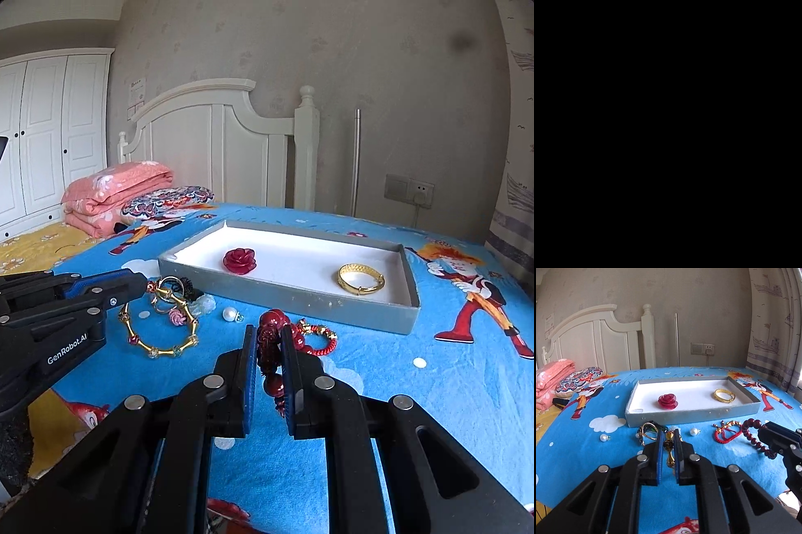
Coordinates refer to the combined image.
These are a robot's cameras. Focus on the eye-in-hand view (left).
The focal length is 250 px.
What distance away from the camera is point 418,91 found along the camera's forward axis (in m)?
0.596

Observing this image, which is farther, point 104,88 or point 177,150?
point 104,88

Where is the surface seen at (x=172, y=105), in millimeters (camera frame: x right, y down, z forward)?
(-524, -903, 1134)

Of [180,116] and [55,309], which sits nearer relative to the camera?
[55,309]

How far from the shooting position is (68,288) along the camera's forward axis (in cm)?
13.2

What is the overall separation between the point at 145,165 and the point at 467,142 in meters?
1.452

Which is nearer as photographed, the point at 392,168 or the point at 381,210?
the point at 392,168

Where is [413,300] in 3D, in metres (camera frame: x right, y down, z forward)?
(0.149, 0.034, 0.225)

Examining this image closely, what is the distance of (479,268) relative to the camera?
35.5 centimetres

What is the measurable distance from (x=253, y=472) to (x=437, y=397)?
0.482ft

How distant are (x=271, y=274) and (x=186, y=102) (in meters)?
1.234

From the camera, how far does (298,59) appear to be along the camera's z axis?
772 mm

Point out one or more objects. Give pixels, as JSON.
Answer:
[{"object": "dark red bead bracelet", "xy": [271, 353]}]

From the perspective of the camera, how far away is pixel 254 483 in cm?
10.3

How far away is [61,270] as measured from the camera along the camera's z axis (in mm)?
339

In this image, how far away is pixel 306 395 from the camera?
0.069 meters

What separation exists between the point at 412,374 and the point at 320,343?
0.285 feet

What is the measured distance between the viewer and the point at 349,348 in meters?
0.206
